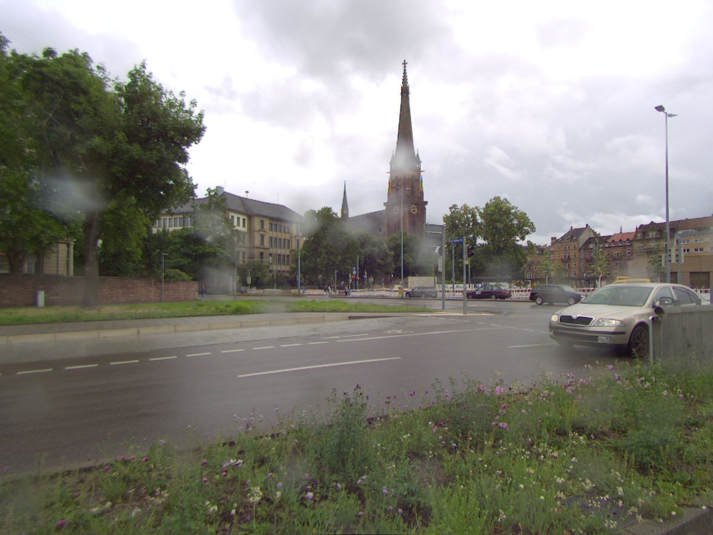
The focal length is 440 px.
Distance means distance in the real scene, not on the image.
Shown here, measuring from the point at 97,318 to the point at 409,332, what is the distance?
1040cm

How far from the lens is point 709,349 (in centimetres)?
616

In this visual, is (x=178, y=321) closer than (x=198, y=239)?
Yes

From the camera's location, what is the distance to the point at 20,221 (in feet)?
91.9

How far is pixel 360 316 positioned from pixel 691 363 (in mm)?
11452

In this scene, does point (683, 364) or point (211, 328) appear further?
point (211, 328)

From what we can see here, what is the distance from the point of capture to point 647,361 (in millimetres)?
5540

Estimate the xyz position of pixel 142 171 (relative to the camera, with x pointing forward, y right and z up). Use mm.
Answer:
(18231, -8777, 3769)

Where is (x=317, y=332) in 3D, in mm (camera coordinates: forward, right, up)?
(11964, -1065, -1708)

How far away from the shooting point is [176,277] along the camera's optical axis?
47.7m

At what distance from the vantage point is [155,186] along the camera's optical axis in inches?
775

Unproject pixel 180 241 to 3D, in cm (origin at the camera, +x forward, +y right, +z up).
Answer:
(5821, -2314, 326)

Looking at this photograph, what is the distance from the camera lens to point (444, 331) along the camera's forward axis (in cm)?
1200

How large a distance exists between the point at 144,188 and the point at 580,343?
17.7 m

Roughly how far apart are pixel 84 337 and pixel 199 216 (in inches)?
2089

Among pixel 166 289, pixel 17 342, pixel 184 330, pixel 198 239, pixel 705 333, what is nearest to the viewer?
pixel 705 333

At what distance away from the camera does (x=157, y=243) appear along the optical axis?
2277 inches

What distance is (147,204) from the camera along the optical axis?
65.1ft

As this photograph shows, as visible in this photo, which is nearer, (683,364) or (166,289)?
(683,364)

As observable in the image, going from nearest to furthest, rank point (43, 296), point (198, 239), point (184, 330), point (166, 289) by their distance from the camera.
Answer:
point (184, 330) < point (43, 296) < point (166, 289) < point (198, 239)

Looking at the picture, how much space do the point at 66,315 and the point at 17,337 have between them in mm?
3193

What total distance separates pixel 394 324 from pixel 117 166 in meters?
12.6

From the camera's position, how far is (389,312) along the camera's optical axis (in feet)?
57.1
